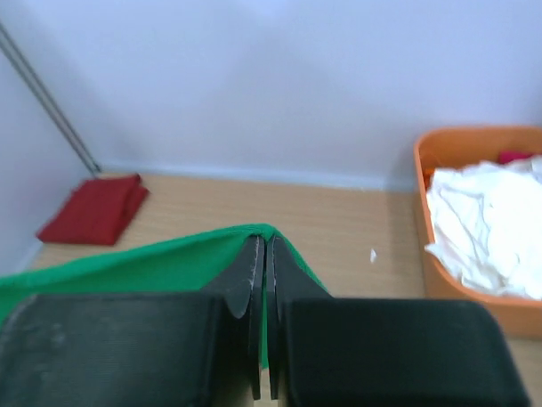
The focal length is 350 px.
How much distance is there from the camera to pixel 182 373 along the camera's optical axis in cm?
3.1

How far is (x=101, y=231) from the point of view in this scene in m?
0.84

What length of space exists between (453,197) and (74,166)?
1.01m

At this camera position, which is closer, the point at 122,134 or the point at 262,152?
the point at 262,152

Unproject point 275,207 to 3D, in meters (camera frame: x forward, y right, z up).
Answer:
(0.854, 0.011, -0.011)

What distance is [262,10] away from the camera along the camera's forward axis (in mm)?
627

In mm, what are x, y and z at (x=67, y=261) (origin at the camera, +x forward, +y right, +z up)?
(837, -492, -140)

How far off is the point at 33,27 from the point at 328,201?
781mm

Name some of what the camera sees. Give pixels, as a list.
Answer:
- cloth (164, 259)

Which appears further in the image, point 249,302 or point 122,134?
point 122,134

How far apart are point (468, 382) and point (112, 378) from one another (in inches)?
1.22

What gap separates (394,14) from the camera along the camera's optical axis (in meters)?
0.58

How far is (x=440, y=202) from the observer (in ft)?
1.99

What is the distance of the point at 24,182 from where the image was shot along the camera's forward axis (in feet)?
2.92

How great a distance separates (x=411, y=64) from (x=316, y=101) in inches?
7.82

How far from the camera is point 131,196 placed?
922mm

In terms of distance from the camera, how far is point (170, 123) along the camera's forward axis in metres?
0.89

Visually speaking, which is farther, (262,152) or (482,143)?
(262,152)
